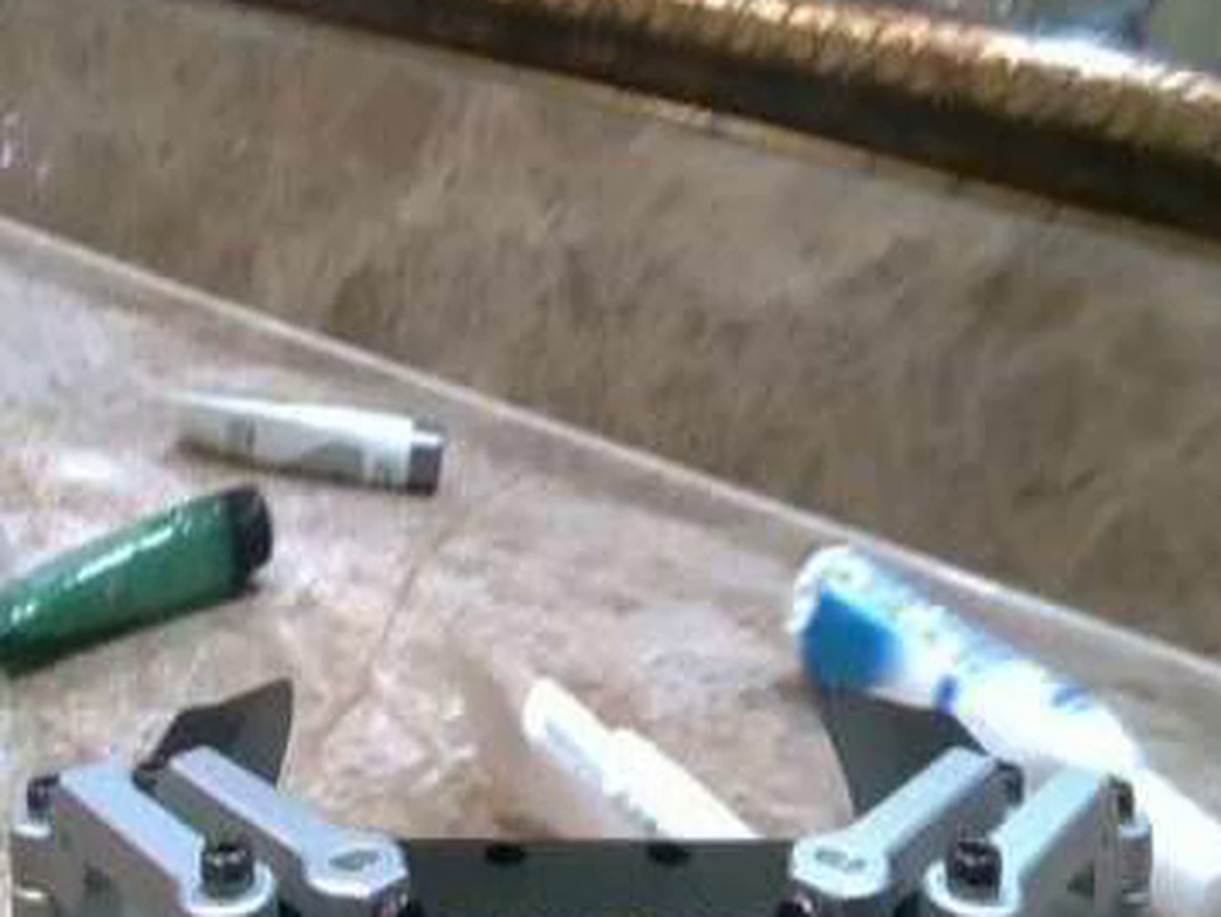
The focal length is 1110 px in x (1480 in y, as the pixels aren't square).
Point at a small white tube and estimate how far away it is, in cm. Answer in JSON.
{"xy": [343, 443], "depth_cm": 47.5}
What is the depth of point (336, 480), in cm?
48.1
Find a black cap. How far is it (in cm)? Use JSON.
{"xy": [244, 504], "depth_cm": 38.7}
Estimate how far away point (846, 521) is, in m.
0.509
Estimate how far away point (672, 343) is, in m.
0.535
